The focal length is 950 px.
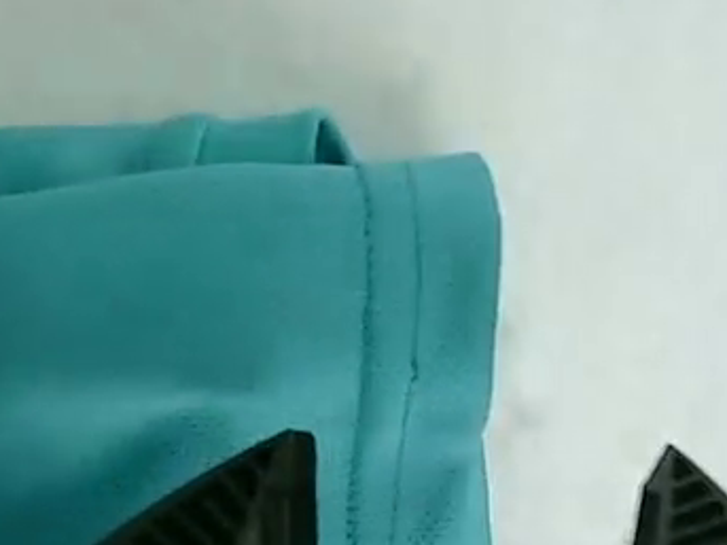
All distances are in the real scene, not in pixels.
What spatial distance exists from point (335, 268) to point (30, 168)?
54mm

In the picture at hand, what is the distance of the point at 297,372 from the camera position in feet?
0.47

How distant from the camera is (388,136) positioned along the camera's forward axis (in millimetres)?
159

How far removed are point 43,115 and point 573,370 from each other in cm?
10.1

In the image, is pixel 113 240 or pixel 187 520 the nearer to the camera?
pixel 187 520

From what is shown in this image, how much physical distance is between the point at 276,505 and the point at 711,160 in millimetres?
91

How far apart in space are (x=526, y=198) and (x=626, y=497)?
61 mm

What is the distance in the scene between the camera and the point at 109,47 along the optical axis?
15.7 cm

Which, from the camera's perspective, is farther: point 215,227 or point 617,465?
point 617,465

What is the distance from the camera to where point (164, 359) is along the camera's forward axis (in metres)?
0.14

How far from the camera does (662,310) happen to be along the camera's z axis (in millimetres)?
165

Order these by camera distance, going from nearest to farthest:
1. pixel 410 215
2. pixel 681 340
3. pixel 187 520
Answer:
pixel 187 520 < pixel 410 215 < pixel 681 340

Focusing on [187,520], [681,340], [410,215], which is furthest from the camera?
[681,340]

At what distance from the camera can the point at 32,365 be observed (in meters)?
0.14

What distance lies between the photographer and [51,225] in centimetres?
14.1

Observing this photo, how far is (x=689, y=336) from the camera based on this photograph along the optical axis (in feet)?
0.55

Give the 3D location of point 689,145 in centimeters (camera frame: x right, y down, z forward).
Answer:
(5.3, -2.1, 15.7)

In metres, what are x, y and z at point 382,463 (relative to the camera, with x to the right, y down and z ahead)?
(0.003, 0.031, 0.153)

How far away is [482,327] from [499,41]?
0.05 m

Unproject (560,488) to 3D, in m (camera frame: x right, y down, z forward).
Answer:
(0.037, 0.041, 0.177)

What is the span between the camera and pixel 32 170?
15.5 cm

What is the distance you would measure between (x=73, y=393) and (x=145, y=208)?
2.9cm
